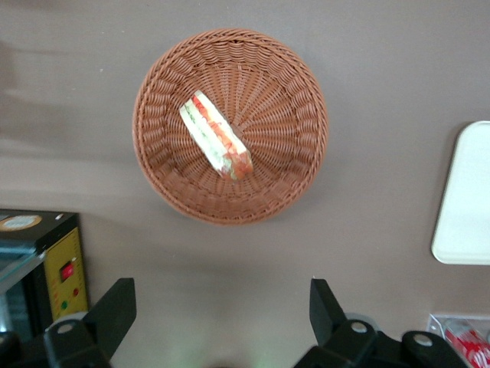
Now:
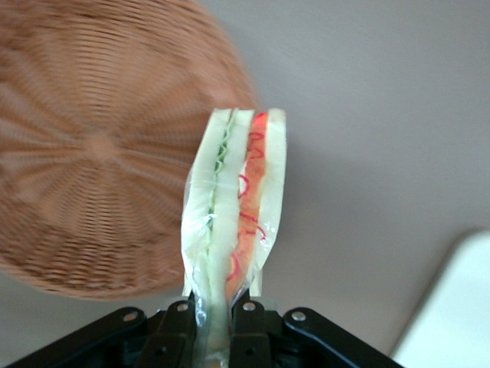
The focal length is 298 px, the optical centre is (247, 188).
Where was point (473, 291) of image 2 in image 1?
[477, 164]
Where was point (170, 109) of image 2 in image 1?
[265, 102]
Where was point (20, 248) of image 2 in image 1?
[200, 205]
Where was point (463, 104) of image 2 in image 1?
[435, 49]
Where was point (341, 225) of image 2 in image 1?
[380, 144]
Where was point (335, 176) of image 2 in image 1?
[369, 115]
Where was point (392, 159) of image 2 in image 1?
[401, 95]
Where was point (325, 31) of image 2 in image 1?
[342, 32]
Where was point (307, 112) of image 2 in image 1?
[343, 81]
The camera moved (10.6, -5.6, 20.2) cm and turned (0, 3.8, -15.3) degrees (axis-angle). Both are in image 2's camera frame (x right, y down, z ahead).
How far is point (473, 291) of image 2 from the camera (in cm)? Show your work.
Same point in image 1: (477, 164)
Lens distortion: small
Without the rotation = (477, 164) rotated by (0, -3.8, 15.3) degrees = (445, 221)
Disparity in y = 221 − 291 = -70 px
Pixels from centre = 221 − 188 = 33 px
Depth = (focal length × move down − pixels from centre × move ahead) / disparity = (298 × (-5.6) − 33 × 20.2) / (-70) = (-1668.8 − 666.6) / (-70) = -2335.4 / (-70) = 33.4 cm
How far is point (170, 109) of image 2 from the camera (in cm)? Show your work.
Same point in image 1: (265, 102)
Lens distortion: small
Without the rotation = (265, 102) rotated by (0, -3.8, 15.3) degrees = (267, 108)
Disparity in x = 267 − 170 = 97 px
Pixels from centre = 267 − 247 = 20 px
Depth = (focal length × move right − pixels from centre × move ahead) / disparity = (298 × 10.6 − 20 × 20.2) / 97 = (3158.8 − 404) / 97 = 2754.8 / 97 = 28.4 cm
